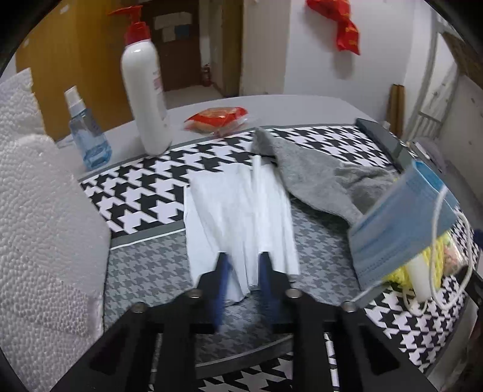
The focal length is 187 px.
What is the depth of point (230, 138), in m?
0.232
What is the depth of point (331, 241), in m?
0.141
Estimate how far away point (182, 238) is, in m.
0.142
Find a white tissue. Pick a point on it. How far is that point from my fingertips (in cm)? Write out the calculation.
Where the fingertips would meet: at (242, 257), depth ≈ 13.1 cm
White tissue: at (239, 211), depth ≈ 15.4 cm
Forward = object depth − fingertip depth = 15.4 − 13.1 = 2.3 cm
Right of the fingertips ≈ -0.3 cm
Down from the fingertips ≈ -3.3 cm
Straight-line distance = √(forward² + right² + down²) = √(2.3² + (-0.3)² + (-3.3)²) = 4.0 cm
